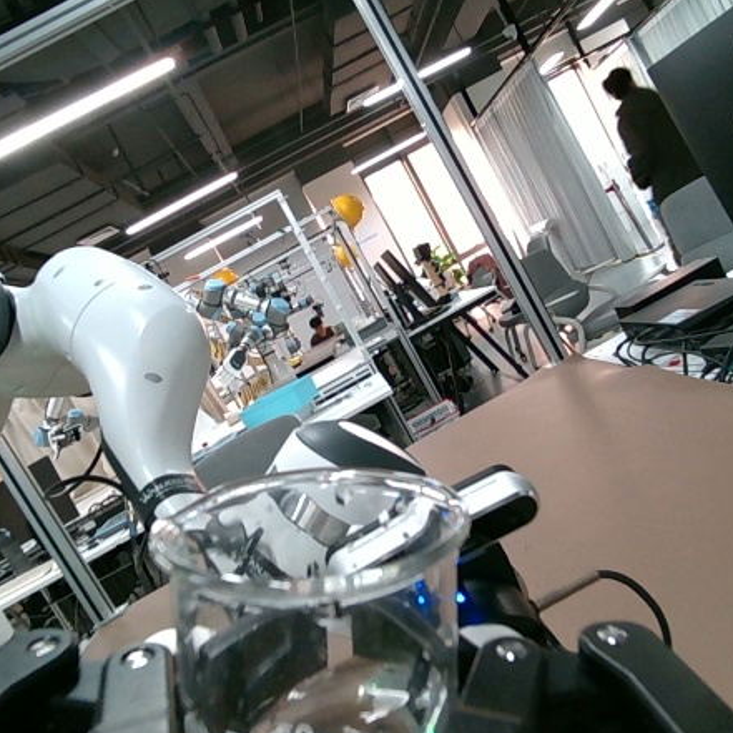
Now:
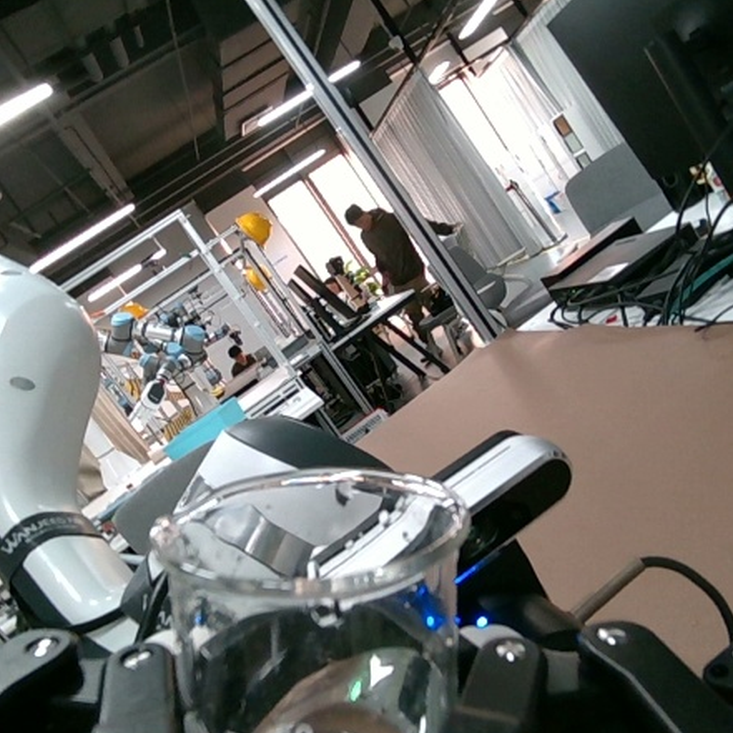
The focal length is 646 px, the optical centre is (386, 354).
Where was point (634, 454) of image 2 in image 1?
[660, 509]
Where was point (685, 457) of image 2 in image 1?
[703, 523]
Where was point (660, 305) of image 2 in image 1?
[721, 359]
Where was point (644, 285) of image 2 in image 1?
[709, 336]
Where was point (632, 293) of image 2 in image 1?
[697, 341]
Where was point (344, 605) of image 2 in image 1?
moved
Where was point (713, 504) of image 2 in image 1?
[715, 573]
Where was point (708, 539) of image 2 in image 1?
[702, 605]
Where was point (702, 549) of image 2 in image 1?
[694, 613]
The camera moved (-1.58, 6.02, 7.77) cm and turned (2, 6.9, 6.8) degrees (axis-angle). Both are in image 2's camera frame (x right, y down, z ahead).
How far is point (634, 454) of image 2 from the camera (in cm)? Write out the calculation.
Match in image 1: (660, 509)
Lens distortion: small
With the camera's turn undone = (660, 509) rotated by (-2, -6.9, -6.8) degrees = (591, 498)
Disparity in y = 498 - 454 = 44 px
Pixels from centre = 498 - 354 = 144 px
Depth = (focal length * move down - pixels from centre * move ahead) / disparity = (646 * 6.02 - 144 * 7.77) / 44 = (3888.92 - 1118.88) / 44 = 2770.04 / 44 = 63.0 cm
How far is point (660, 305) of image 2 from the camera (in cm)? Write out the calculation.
Match in image 1: (721, 359)
Lens distortion: small
With the camera's turn undone = (721, 359) rotated by (-2, -6.9, -6.8) degrees = (627, 348)
Disparity in y = 348 - 305 = 43 px
Pixels from centre = 348 - 354 = -6 px
Depth = (focal length * move down - pixels from centre * move ahead) / disparity = (646 * 6.02 - (-6) * 7.77) / 43 = (3888.92 - (-46.62)) / 43 = 3935.54 / 43 = 91.5 cm
